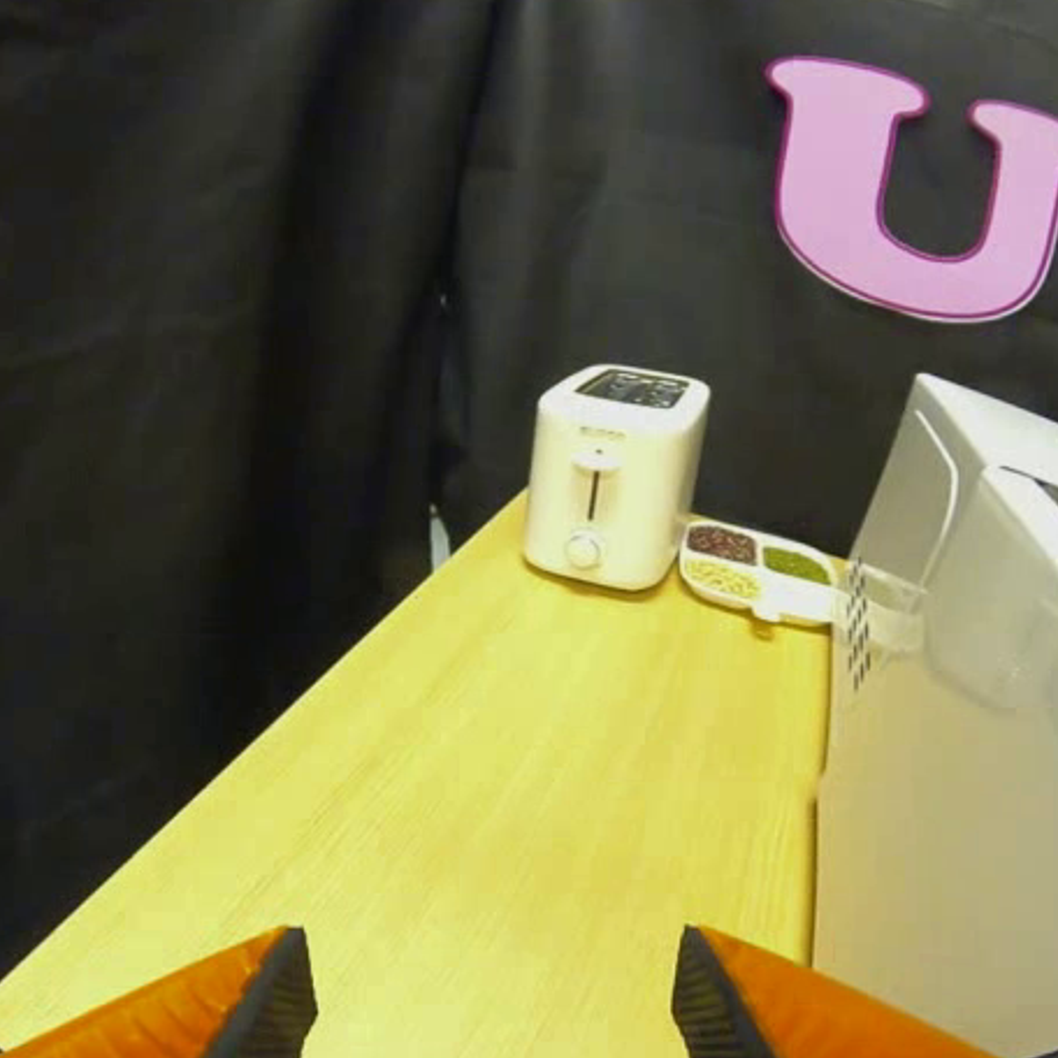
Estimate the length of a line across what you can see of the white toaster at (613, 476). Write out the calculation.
True span ≈ 12.9 cm
Edges: (533, 463), (693, 489)
Apparent span = sqrt((693 - 533)^2 + (489 - 463)^2) = 162 px
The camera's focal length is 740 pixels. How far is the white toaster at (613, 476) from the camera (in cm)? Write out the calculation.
Depth = focal length * true span / apparent span = 740 * 12.9 / 162 = 58.9 cm
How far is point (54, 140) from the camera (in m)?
0.286
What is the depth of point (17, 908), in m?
0.433
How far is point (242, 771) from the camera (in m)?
0.370
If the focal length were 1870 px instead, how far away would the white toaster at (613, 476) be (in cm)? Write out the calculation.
Depth = focal length * true span / apparent span = 1870 * 12.9 / 162 = 148.9 cm
